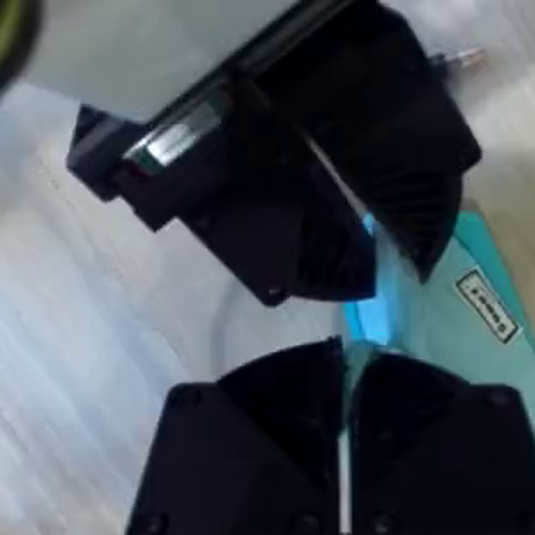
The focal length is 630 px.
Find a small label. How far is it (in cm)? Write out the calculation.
Position in the image: (475, 290)
Endpoints: (465, 274), (511, 339)
Size in pixels = √((511 − 465)² + (339 − 274)²) = 80 px
Real size ≈ 3.5 cm
Depth = focal length × real size ÷ size in pixels = 630 × 3.5 ÷ 80 = 27.6 cm
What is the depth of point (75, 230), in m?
0.330
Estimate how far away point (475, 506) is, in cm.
11.6
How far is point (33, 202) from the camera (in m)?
0.330
